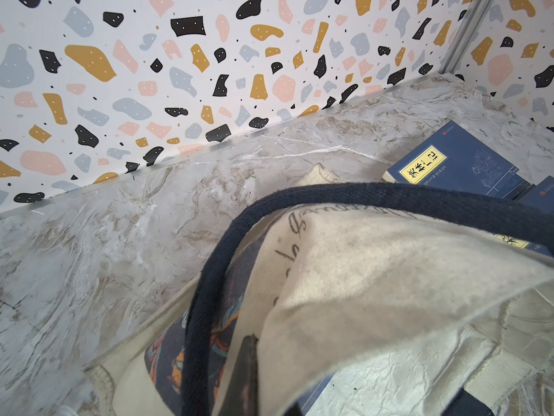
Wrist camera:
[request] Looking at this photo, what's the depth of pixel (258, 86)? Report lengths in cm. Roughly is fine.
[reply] 50
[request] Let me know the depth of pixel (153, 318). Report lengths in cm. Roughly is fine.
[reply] 31
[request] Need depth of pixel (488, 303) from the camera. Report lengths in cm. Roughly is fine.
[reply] 8
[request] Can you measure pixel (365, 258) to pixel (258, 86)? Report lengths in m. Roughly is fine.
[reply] 0.48
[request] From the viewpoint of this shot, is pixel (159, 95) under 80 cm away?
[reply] yes
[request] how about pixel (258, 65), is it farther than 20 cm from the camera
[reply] yes
